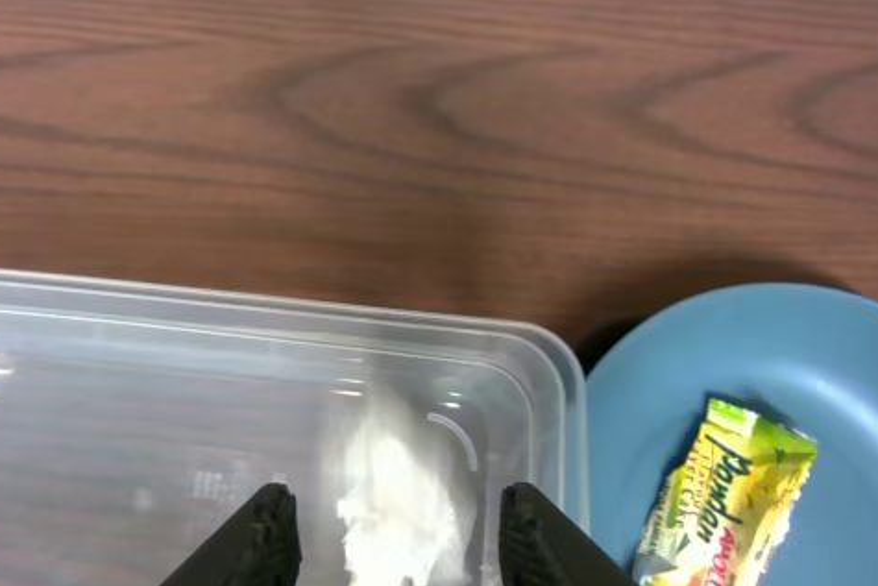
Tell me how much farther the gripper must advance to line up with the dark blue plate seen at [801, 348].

Something like 15.2cm.

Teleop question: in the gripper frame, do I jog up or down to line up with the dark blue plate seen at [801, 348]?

It's down.

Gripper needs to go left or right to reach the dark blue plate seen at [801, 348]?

That's right.

